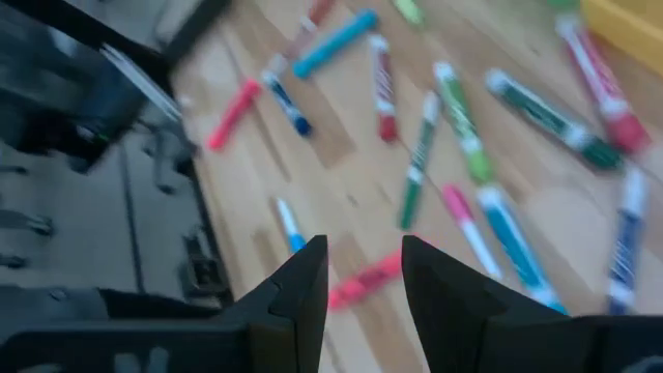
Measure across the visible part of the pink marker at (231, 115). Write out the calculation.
Real span: about 11.7 cm
Edges: (210, 148), (255, 81)
Span in pixels = sqrt((255 - 210)^2 + (148 - 81)^2) = 81 px
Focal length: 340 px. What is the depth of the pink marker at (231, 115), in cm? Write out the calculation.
Distance from the camera = focal length * real span / span in pixels = 340 * 11.7 / 81 = 49.1 cm
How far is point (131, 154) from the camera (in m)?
2.379
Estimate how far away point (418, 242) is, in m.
0.098
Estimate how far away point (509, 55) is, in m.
0.301
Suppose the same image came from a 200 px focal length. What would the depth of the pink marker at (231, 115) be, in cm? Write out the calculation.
Distance from the camera = focal length * real span / span in pixels = 200 * 11.7 / 81 = 28.9 cm
